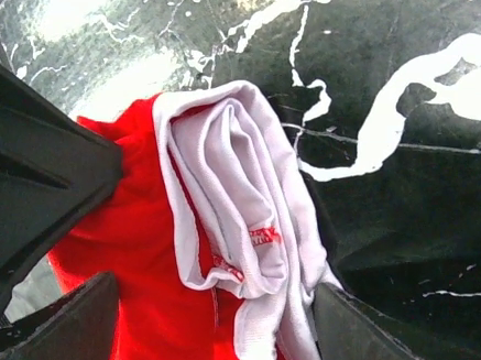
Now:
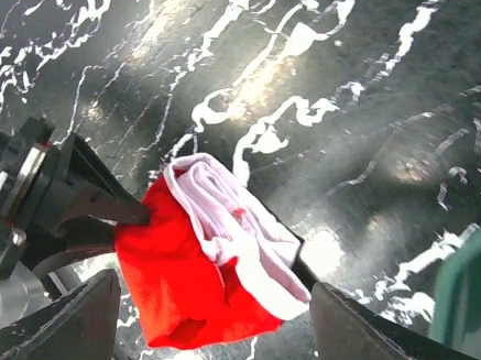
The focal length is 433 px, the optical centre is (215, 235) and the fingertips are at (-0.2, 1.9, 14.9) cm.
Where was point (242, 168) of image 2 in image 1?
[387, 128]
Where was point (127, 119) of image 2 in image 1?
out of view
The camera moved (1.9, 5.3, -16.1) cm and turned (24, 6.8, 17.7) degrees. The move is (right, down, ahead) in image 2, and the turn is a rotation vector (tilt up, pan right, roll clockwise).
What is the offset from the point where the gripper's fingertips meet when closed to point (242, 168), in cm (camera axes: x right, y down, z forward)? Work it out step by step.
Same point in image 1: (387, 128)
Lens distortion: small
Without the rotation = (387, 128) rotated by (-24, -6.8, -17.7) degrees = (315, 274)
Disparity in y = 274 - 168 = 106 px
Pixels from centre = 274 - 235 = 39 px
Depth = (focal length * move down - pixels from centre * move ahead) / disparity = (433 * 5.3 - 39 * (-16.1)) / 106 = (2294.9 - (-627.9)) / 106 = 2922.8 / 106 = 27.6 cm
Right of the camera = (x - centre x) * depth / focal length = (242 - 215) * 27.6 / 433 = 1.7 cm
Down from the camera = (y - centre y) * depth / focal length = (168 - 235) * 27.6 / 433 = -4.3 cm
Offset = (right, down, depth) - fingertips = (1.7, -4.3, 27.6) - (-0.2, 1.9, 14.9) = (1.9, -6.2, 12.7) cm
Between the fingers? no
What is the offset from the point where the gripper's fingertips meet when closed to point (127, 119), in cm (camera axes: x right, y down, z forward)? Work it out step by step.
Same point in image 1: out of view, so can't triangulate
Estimated depth ~ 32.1 cm
Right of the camera = (x - centre x) * depth / focal length = (127 - 215) * 32.1 / 433 = -6.5 cm
Down from the camera = (y - centre y) * depth / focal length = (119 - 235) * 32.1 / 433 = -8.6 cm
Offset = (right, down, depth) - fingertips = (-6.5, -8.6, 32.1) - (-0.2, 1.9, 14.9) = (-6.3, -10.5, 17.2) cm
Between the fingers? no
